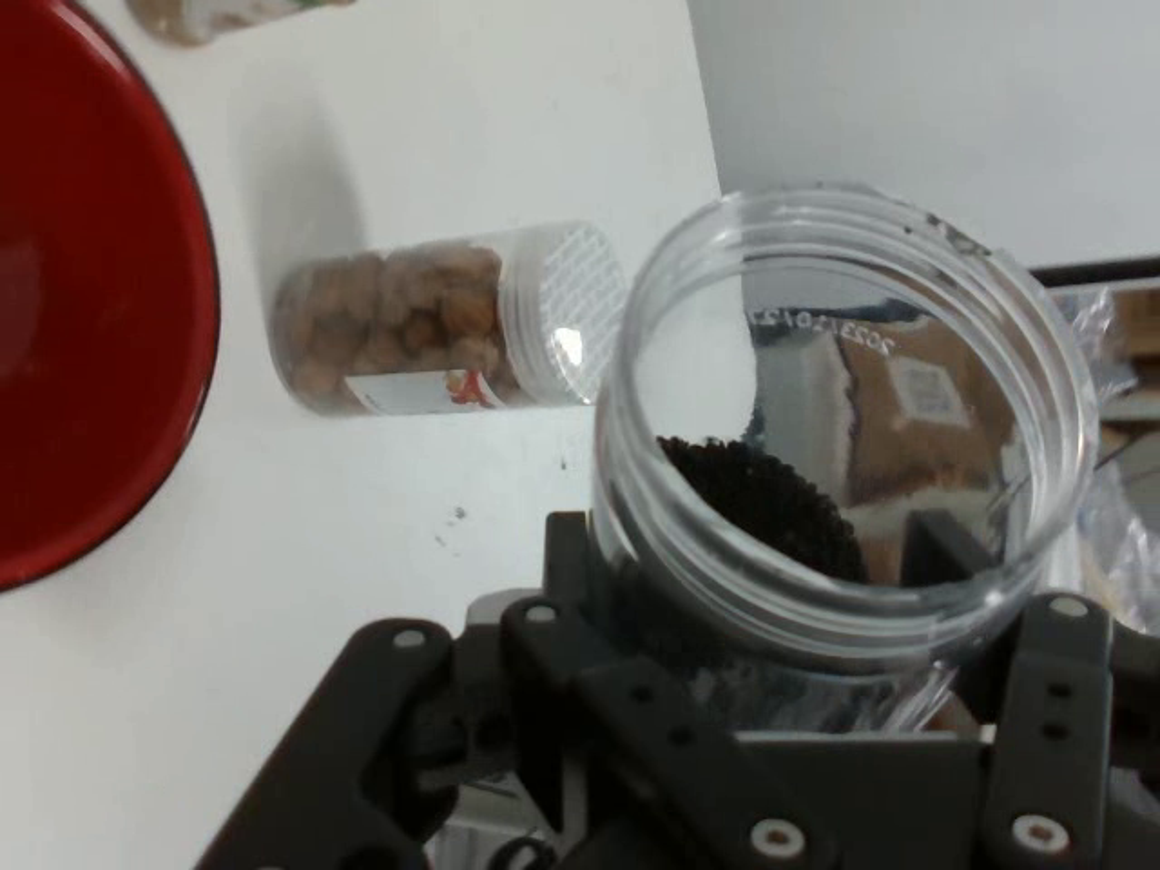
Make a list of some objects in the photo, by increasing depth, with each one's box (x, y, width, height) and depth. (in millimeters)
1. red bowl: [0, 0, 219, 589]; 308 mm
2. jar of brown nuts: [270, 223, 357, 192]; 356 mm

